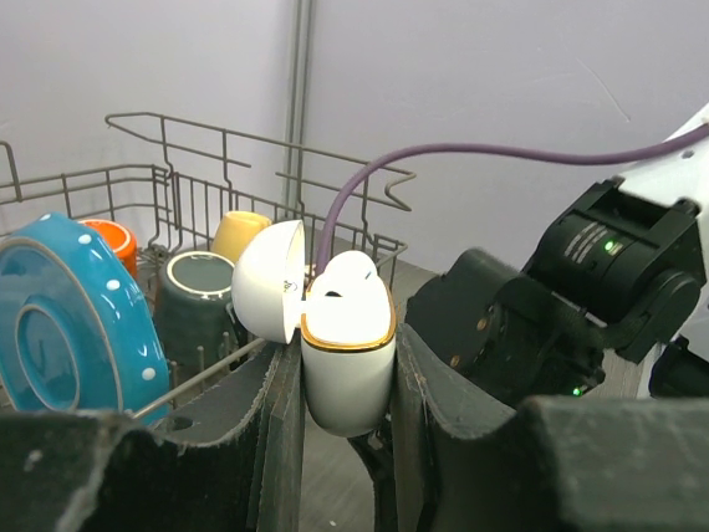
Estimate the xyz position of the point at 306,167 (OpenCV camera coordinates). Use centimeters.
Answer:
(-9.8, -20.3, 100.7)

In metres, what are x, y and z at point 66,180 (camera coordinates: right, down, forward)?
(-0.383, -0.113, 0.650)

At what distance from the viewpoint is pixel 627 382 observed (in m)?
0.630

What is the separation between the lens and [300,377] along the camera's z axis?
0.121 meters

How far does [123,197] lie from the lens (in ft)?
2.370

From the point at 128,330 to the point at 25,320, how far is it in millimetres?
110

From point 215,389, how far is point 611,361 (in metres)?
0.702

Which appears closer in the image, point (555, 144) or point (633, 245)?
point (633, 245)

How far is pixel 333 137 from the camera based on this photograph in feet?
3.114

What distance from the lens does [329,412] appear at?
0.108 m

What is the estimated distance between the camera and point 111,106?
67.0 cm

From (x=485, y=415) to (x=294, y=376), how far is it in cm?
4.5

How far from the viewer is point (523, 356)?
0.236 metres

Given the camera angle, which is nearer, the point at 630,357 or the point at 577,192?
the point at 630,357

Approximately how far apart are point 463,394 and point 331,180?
0.916 m

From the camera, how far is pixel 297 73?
93.1 centimetres

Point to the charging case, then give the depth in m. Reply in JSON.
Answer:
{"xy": [348, 347], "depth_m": 0.101}

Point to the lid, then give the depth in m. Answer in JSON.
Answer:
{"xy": [269, 282], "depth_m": 0.099}

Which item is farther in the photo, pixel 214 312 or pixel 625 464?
pixel 214 312
